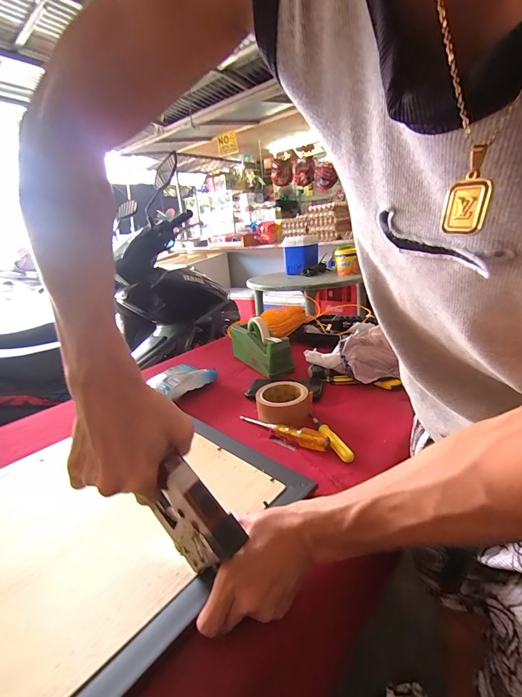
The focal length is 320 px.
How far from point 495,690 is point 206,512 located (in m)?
0.396

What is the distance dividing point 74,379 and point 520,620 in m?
0.478

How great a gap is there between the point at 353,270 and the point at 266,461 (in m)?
2.022

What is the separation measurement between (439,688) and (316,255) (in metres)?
2.431

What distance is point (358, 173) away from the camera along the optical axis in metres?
0.193

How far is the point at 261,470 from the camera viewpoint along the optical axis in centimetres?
45.1

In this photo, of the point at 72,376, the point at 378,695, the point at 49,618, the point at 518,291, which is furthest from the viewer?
the point at 378,695

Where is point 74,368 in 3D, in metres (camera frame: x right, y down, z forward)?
(-0.142, 0.015, 0.241)

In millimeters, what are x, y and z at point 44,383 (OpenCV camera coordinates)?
(-902, 144, 1316)

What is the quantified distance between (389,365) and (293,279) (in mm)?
1814

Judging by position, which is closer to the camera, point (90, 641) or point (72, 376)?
point (72, 376)

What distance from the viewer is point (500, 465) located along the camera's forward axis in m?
0.186

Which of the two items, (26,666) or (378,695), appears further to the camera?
(378,695)

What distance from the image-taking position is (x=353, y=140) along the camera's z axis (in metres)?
0.181

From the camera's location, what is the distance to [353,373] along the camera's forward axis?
26.39 inches

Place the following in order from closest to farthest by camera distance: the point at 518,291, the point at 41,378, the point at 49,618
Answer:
the point at 518,291
the point at 49,618
the point at 41,378

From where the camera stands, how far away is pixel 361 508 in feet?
0.811

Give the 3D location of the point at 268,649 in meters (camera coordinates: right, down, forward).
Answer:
(0.006, 0.257, 0.270)

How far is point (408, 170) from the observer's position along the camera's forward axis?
0.507ft

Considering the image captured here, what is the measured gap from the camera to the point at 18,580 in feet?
1.088

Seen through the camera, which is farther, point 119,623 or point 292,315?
point 292,315

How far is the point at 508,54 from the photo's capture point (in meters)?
0.095

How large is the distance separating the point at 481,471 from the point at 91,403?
0.882 ft
